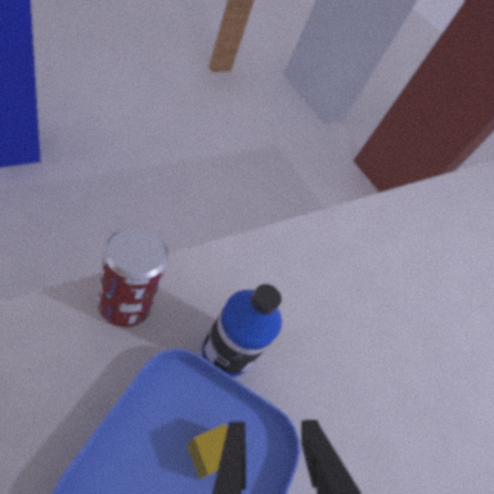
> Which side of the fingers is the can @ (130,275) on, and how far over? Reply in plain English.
From here, 4.9 in to the left.
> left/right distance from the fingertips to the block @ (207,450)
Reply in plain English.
Around 1.9 in to the left.
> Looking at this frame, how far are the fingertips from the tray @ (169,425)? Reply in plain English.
Something like 13.9 in.
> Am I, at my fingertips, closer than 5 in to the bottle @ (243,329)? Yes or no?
No
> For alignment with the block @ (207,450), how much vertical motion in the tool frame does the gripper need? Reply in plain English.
Go 6.2 in down.
